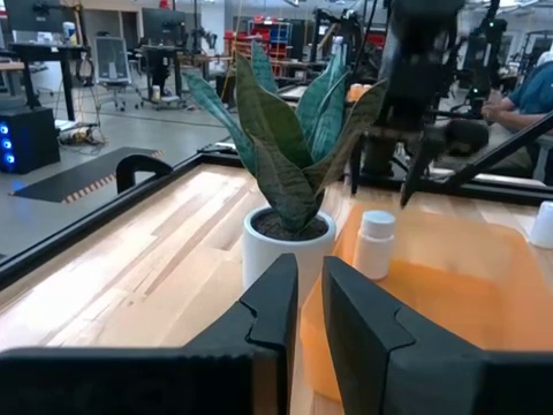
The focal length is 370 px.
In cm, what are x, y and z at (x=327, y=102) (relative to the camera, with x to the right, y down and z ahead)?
(4.8, -9.8, 34.7)

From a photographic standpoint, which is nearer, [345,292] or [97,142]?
[345,292]

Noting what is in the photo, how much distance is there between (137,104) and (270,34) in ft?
6.05

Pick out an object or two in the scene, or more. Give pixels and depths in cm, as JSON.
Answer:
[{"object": "bottle", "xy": [376, 244], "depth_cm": 40.6}]

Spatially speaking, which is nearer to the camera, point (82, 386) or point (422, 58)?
point (82, 386)

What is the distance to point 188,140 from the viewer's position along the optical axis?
3.50m

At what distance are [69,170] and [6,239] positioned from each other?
3.537 feet

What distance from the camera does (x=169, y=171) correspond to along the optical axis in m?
0.65

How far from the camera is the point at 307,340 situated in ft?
0.85

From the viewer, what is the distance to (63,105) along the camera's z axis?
3772mm

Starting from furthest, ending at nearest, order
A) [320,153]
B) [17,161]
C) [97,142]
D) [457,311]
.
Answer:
[97,142] → [17,161] → [457,311] → [320,153]

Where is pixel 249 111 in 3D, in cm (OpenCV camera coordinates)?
(-2.1, -7.5, 29.3)

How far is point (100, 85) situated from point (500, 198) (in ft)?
15.71

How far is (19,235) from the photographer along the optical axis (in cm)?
193.9

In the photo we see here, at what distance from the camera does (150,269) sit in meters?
0.41

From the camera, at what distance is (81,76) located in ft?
12.86

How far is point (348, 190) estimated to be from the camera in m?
0.67

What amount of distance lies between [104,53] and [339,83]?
455.9cm
